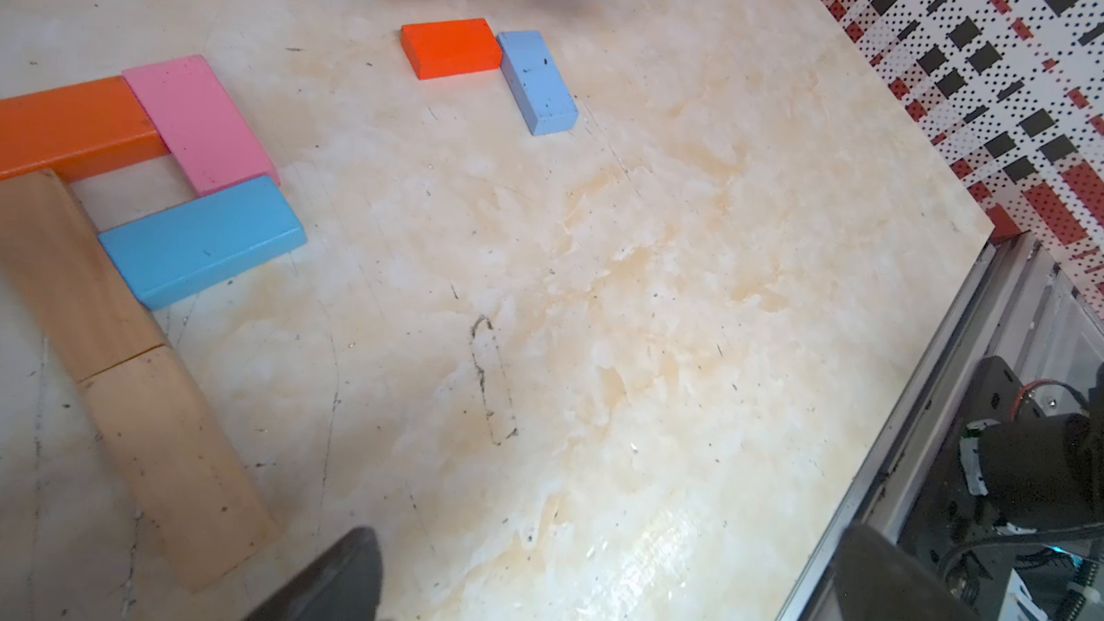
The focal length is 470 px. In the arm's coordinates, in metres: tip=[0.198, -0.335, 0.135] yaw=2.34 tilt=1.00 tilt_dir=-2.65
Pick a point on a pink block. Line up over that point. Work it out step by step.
Pink block: pixel (222, 157)
Where the gripper would land: (495, 549)
Offset right in the image ≈ -0.130 m
Offset up in the image ≈ 0.136 m
Image right, in the arm's axes = (cos(yaw), sin(yaw)) = (cos(2.34), sin(2.34)) = (-0.696, 0.718)
Image up, in the arm's axes = (-sin(yaw), cos(yaw)) = (-0.718, -0.696)
Move = offset right · image right + offset up · image up = -0.130 · (-0.696, 0.718) + 0.136 · (-0.718, -0.696) = (-0.007, -0.188) m
Target = tip + move = (0.198, -0.335) + (-0.007, -0.188) = (0.191, -0.523) m
Distance to move = √((-0.007)² + (-0.188)²) = 0.188 m
Lined up before moving (within 0.02 m)? 0.188 ≥ 0.02, so no
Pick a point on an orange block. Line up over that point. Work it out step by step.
Orange block: pixel (454, 46)
Where the gripper would land: (495, 549)
Offset right in the image ≈ -0.051 m
Offset up in the image ≈ 0.236 m
Image right, in the arm's axes = (cos(yaw), sin(yaw)) = (cos(2.34), sin(2.34)) = (-0.696, 0.718)
Image up, in the arm's axes = (-sin(yaw), cos(yaw)) = (-0.718, -0.696)
Move = offset right · image right + offset up · image up = -0.051 · (-0.696, 0.718) + 0.236 · (-0.718, -0.696) = (-0.134, -0.201) m
Target = tip + move = (0.198, -0.335) + (-0.134, -0.201) = (0.064, -0.536) m
Distance to move = √((-0.134)² + (-0.201)²) = 0.242 m
Lined up before moving (within 0.02 m)? 0.242 ≥ 0.02, so no
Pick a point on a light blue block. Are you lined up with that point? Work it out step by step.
Light blue block: pixel (218, 235)
Where the gripper would land: (495, 549)
Offset right in the image ≈ -0.123 m
Offset up in the image ≈ 0.103 m
Image right, in the arm's axes = (cos(yaw), sin(yaw)) = (cos(2.34), sin(2.34)) = (-0.696, 0.718)
Image up, in the arm's axes = (-sin(yaw), cos(yaw)) = (-0.718, -0.696)
Move = offset right · image right + offset up · image up = -0.123 · (-0.696, 0.718) + 0.103 · (-0.718, -0.696) = (0.012, -0.160) m
Target = tip + move = (0.198, -0.335) + (0.012, -0.160) = (0.210, -0.495) m
Distance to move = √(0.012² + (-0.160)²) = 0.160 m
Lined up (within 0.02 m)? 0.160 ≥ 0.02, so no
